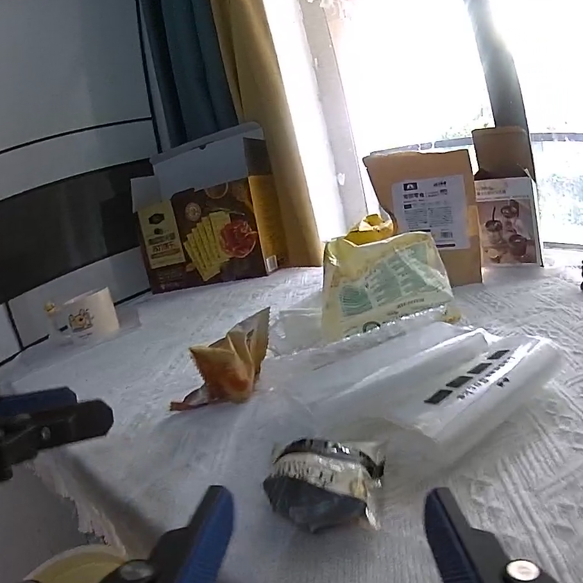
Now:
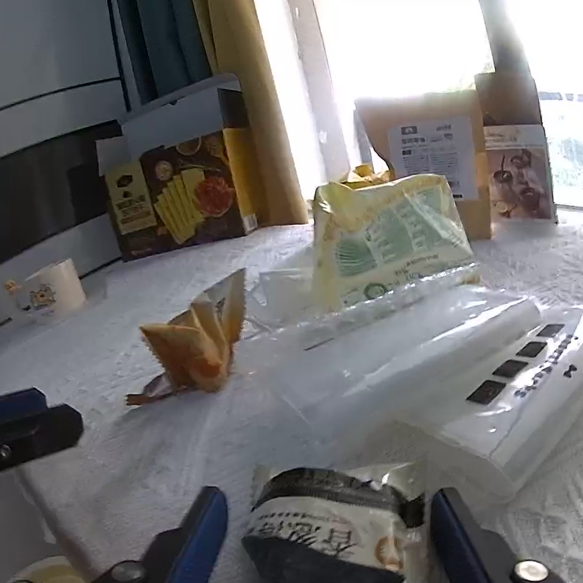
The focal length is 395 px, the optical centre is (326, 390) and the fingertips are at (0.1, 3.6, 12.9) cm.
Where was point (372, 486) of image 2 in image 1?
[351, 452]
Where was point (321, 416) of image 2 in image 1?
[320, 410]
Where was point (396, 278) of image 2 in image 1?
[388, 317]
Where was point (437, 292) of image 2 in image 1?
[415, 327]
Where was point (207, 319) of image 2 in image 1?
[239, 345]
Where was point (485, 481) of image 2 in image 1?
[431, 455]
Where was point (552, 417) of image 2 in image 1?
[485, 414]
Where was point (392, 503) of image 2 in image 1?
[362, 461]
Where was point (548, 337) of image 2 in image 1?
[494, 359]
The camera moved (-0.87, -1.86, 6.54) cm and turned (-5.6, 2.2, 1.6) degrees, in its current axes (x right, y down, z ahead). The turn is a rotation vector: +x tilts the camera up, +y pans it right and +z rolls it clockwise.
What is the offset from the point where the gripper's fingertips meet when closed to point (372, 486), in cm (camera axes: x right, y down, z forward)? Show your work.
In image 1: (351, 452)
Lens distortion: small
Corrected for the turn = (351, 452) rotated by (5.6, -2.2, -1.6) degrees = (337, 412)
Parallax in y = 412 - 486 = -74 px
Pixels from centre = 412 - 390 = 22 px
Depth = (focal length · move down - pixels from centre · move ahead) / parallax = (395 · (-1.86) - 22 · 6.54) / (-74) = (-734.7 - 143.88) / (-74) = -878.58 / (-74) = 11.9 cm
Right of the camera = (x - centre x) · depth / focal length = (372 - 326) · 11.9 / 395 = 1.4 cm
Down from the camera = (y - centre y) · depth / focal length = (486 - 390) · 11.9 / 395 = 2.9 cm
Offset = (right, down, depth) - fingertips = (1.4, 2.9, 11.9) - (0.1, 3.6, 12.9) = (1.3, -0.7, -1.0) cm
If I closed now, would that point be between the fingertips? yes
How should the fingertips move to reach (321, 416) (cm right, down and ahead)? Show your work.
In image 1: (320, 410)
Lens distortion: small
Corrected for the turn = (320, 410) rotated by (5.6, -2.2, -1.6) degrees = (305, 372)
Parallax in y = 372 - 416 = -44 px
Pixels from centre = 372 - 390 = -18 px
Depth = (focal length · move down - pixels from centre · move ahead) / parallax = (395 · (-1.86) - (-18) · 6.54) / (-44) = (-734.7 - (-117.72)) / (-44) = -616.98 / (-44) = 14.0 cm
Right of the camera = (x - centre x) · depth / focal length = (321 - 326) · 14.0 / 395 = -0.2 cm
Down from the camera = (y - centre y) · depth / focal length = (416 - 390) · 14.0 / 395 = 0.9 cm
Offset = (right, down, depth) - fingertips = (-0.2, 0.9, 14.0) - (0.1, 3.6, 12.9) = (-0.3, -2.7, 1.1) cm
If I closed now, would that point be between the fingertips? no
